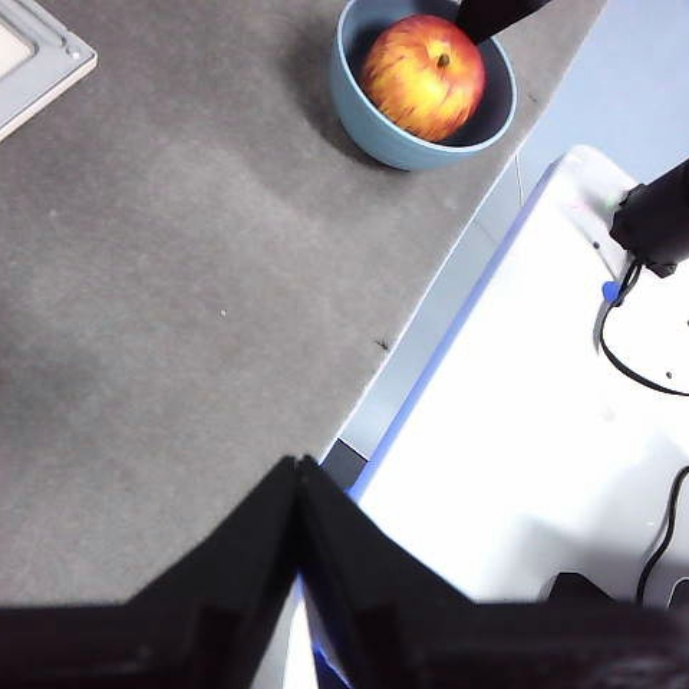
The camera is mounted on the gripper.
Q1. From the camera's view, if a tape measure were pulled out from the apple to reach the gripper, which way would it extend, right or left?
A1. left

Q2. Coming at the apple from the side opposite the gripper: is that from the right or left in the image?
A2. right

